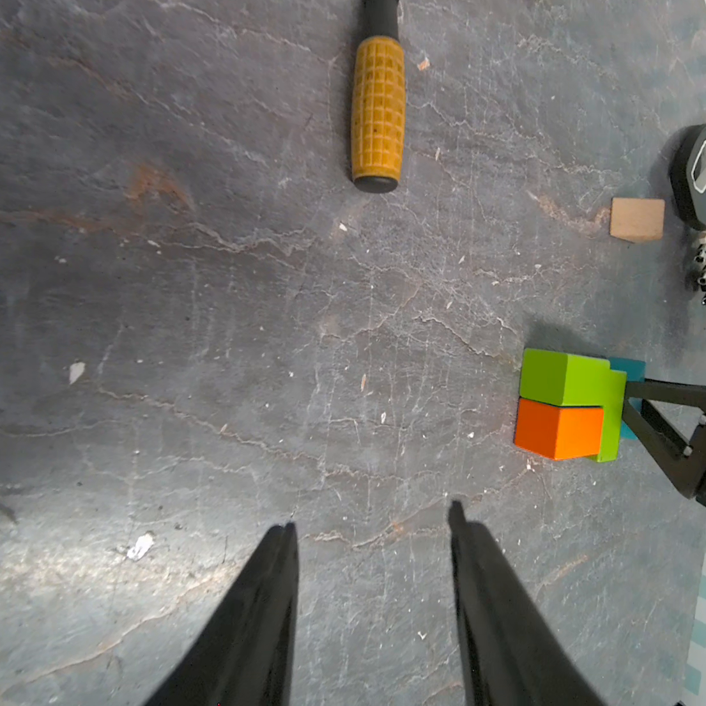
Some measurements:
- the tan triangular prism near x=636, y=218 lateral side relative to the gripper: right
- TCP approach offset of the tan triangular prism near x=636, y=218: 27.7 cm
